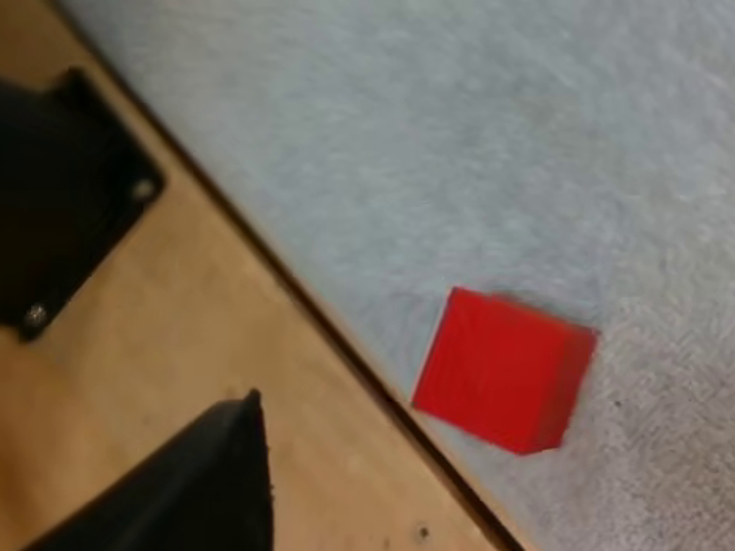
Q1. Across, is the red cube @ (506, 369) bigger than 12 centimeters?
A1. no

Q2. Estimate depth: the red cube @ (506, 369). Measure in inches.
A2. It's about 11.3 inches away.

